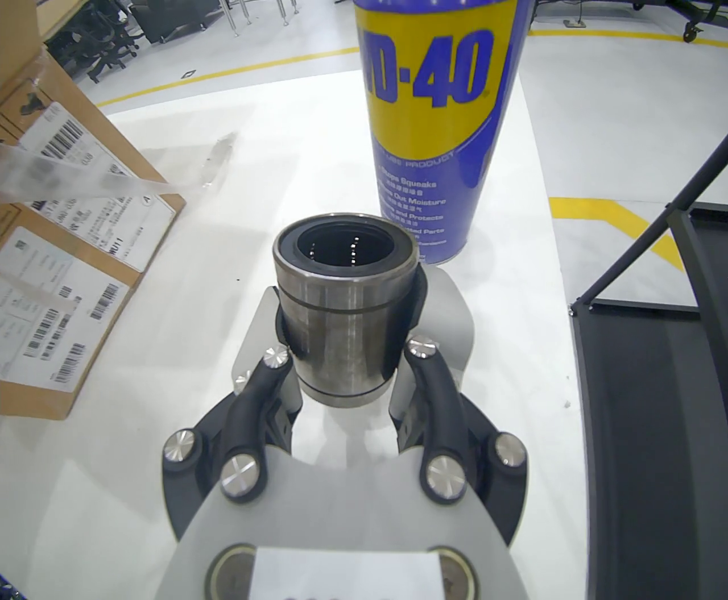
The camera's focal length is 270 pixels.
Which of the point at (470,291) and the steel cylinder bearing @ (346,308) is at the greater distance from the camera?
The more distant is the point at (470,291).

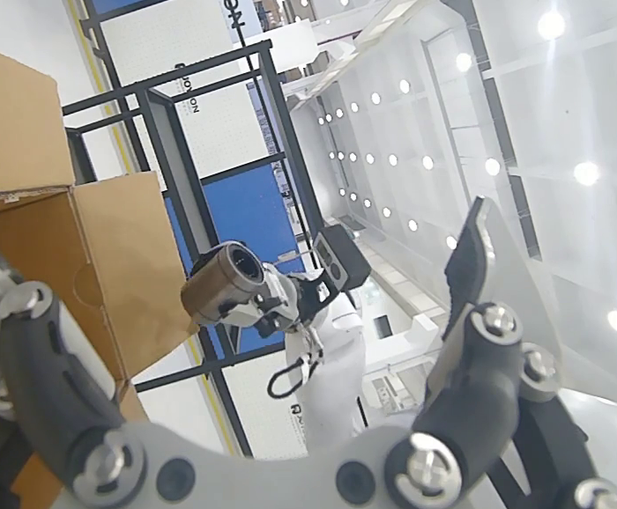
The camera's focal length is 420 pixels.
Which of the point at (61,7) and the cylinder @ (221,289) is at the greater distance from the camera?
The more distant is the point at (61,7).

